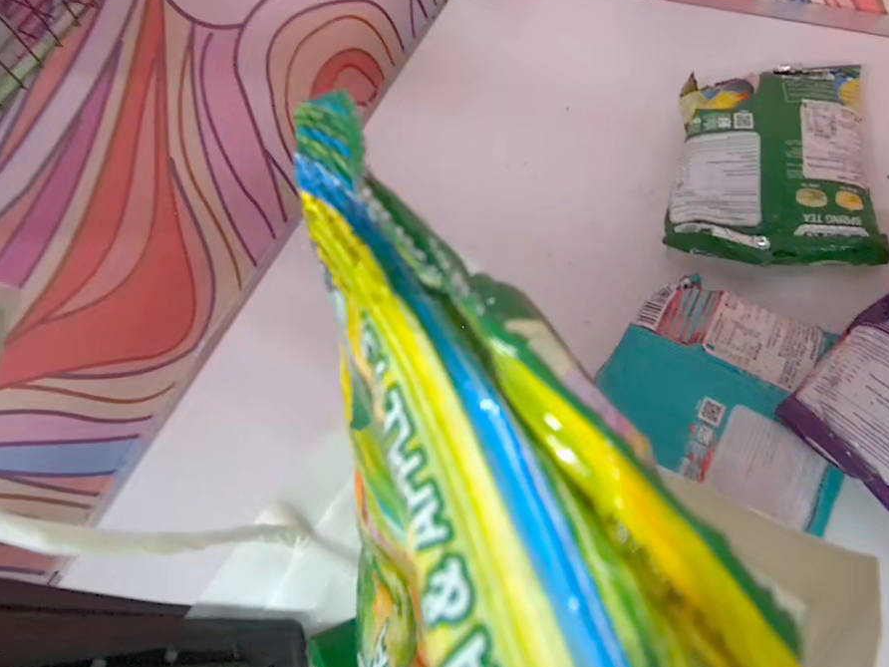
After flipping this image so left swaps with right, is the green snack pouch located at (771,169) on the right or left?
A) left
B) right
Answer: A
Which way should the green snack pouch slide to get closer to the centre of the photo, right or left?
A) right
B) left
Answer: B
